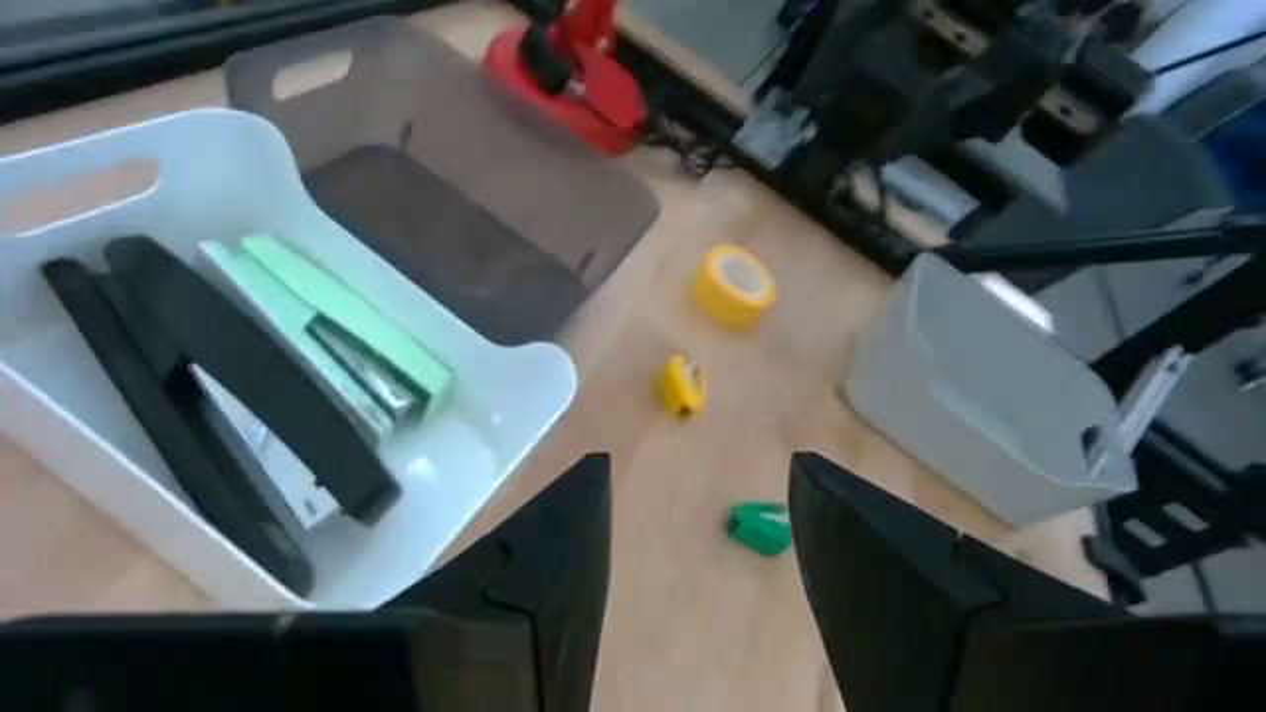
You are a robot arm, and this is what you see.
would the yellow tape roll be more than 14 centimeters across
Write 1 for yes and 0 for no.
0
Please compute the straight-line distance between the wooden desk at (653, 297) and the white bin at (475, 428).
roughly 18.4 centimeters
Can you tell me whether the black stapler at (218, 428) or the green stapler at (339, 347) is closer to the camera?
the black stapler
Which is the more faraway one, the white bin at (475, 428) or the dark translucent bin at (495, 226)?
The dark translucent bin, I'd say.
Distance of the green stapler at (339, 347) relative to the pale grey bin at (990, 396)?
I get 51.4 centimeters.
